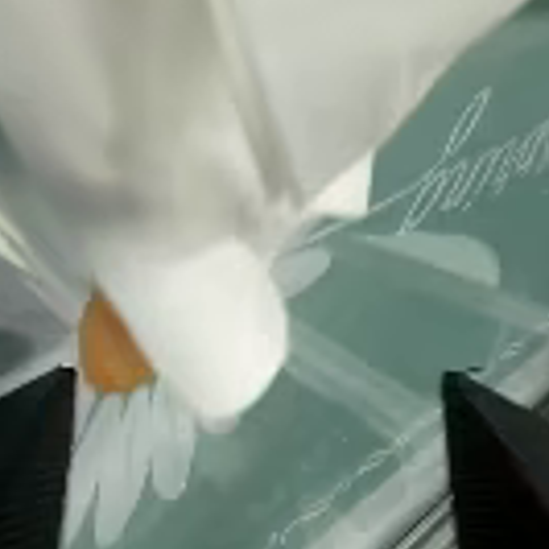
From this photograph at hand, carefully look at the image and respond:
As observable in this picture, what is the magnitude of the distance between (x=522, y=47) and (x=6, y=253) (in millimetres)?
162

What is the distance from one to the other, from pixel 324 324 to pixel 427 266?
4.7cm

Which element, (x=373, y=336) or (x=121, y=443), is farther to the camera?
(x=373, y=336)

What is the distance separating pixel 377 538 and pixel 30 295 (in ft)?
0.773

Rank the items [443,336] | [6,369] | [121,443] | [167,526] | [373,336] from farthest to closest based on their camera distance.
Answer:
[443,336] → [373,336] → [167,526] → [121,443] → [6,369]

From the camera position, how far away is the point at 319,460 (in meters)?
0.291

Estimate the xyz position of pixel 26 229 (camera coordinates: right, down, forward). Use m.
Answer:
(-0.039, -0.007, 0.156)

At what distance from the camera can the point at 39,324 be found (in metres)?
0.169

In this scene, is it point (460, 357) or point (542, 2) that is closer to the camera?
point (542, 2)

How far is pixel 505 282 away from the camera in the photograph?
343 millimetres

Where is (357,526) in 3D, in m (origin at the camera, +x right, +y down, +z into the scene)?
(0.028, 0.086, 0.342)

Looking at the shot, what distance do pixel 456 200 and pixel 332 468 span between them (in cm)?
8.9

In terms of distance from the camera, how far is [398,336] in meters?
0.293

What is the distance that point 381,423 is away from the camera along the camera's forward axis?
31.5cm

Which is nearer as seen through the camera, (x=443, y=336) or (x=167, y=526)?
(x=167, y=526)

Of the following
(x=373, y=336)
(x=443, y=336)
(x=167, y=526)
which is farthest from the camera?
(x=443, y=336)

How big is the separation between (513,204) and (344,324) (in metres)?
0.084

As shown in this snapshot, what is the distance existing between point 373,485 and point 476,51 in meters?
0.156

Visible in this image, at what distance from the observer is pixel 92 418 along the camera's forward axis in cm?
19.3

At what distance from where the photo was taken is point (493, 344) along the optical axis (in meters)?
0.365

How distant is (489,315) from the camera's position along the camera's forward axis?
345 mm

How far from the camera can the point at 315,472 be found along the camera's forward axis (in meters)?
0.294

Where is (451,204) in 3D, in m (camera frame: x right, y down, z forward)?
(0.049, -0.020, 0.276)
